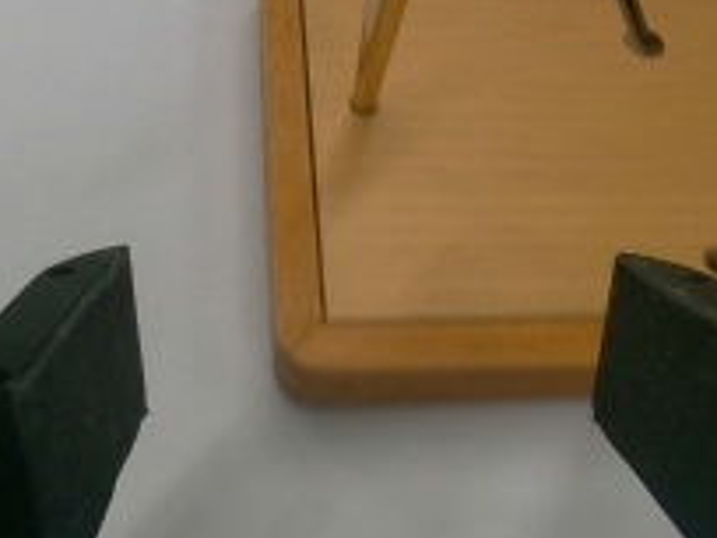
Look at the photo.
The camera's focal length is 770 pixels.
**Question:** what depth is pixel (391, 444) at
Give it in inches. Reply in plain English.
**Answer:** The depth is 5.9 in.

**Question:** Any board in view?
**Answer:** Yes.

